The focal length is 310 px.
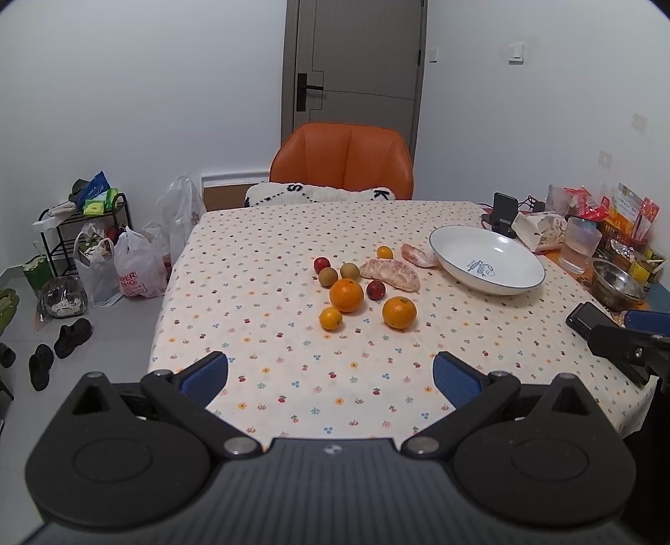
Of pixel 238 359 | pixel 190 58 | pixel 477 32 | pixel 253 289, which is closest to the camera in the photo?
pixel 238 359

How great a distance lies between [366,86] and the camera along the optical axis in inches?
64.51

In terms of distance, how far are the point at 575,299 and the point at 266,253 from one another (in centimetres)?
54.5

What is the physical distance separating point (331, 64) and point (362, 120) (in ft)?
1.360

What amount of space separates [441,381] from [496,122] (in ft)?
4.923

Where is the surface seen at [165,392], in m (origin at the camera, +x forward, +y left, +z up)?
(0.078, 0.049, -0.033)

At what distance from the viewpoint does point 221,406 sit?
254mm

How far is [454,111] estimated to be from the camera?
1.457 m

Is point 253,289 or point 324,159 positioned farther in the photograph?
point 324,159

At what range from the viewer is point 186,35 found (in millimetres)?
1197

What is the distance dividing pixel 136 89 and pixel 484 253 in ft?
6.270

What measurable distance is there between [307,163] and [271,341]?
82.3 centimetres

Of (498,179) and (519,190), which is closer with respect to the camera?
(519,190)

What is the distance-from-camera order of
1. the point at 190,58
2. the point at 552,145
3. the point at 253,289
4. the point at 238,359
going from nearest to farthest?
the point at 238,359 < the point at 253,289 < the point at 552,145 < the point at 190,58

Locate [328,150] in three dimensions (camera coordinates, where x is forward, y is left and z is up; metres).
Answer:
(1.003, 0.014, 0.443)

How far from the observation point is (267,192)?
95.0cm

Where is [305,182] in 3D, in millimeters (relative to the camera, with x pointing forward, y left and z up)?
(1029, 93, 331)

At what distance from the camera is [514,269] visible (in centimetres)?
47.7

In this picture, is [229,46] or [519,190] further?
[229,46]

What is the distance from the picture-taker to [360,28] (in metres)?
1.413

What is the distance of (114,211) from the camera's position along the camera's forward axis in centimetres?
144.3

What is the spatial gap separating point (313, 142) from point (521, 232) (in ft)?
2.378

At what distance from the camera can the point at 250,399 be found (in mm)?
265
